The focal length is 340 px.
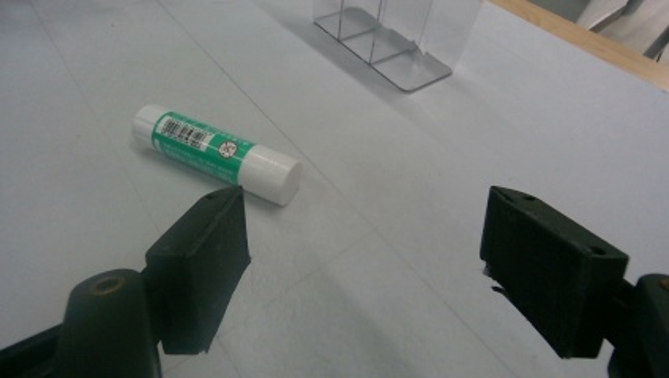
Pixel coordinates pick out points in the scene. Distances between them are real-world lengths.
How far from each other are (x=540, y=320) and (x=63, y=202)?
0.707 ft

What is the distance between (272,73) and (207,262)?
21.6 cm

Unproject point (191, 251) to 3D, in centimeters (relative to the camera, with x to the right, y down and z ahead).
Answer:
(-2.8, 1.2, 6.7)

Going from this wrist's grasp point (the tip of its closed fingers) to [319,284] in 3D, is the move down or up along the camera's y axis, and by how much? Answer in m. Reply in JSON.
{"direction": "down", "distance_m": 0.040}

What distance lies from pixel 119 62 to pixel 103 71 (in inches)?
0.56

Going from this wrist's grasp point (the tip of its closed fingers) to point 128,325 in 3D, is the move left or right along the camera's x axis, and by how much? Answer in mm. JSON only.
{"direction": "left", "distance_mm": 41}

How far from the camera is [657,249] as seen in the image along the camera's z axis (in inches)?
7.65

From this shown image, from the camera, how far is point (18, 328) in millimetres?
141

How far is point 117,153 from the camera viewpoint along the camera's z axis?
20.2 centimetres

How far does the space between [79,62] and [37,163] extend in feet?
0.33

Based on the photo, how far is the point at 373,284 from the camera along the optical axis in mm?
168

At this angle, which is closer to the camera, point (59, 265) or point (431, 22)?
point (59, 265)

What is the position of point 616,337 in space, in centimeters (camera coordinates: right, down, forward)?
(5.5, 2.9, 6.6)

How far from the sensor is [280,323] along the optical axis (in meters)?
0.15

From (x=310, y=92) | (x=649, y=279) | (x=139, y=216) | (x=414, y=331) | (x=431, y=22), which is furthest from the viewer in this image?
(x=310, y=92)

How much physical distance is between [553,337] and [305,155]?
0.536 feet

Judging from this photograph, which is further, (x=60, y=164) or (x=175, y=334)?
(x=60, y=164)

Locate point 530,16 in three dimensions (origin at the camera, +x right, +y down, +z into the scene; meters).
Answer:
(0.230, -0.202, 0.398)

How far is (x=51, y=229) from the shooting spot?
0.17 metres

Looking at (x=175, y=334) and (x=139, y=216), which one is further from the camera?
(x=139, y=216)

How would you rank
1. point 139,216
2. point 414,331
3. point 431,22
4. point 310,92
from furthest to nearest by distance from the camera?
point 310,92 > point 431,22 > point 139,216 > point 414,331

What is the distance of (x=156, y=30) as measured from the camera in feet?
0.93

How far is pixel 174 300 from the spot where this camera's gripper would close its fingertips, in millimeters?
63

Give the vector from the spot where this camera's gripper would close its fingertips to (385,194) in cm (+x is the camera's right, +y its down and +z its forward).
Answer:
(2.1, -0.3, 8.8)

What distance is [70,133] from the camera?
0.682 feet

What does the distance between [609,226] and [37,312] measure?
0.30 m

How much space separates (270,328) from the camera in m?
0.15
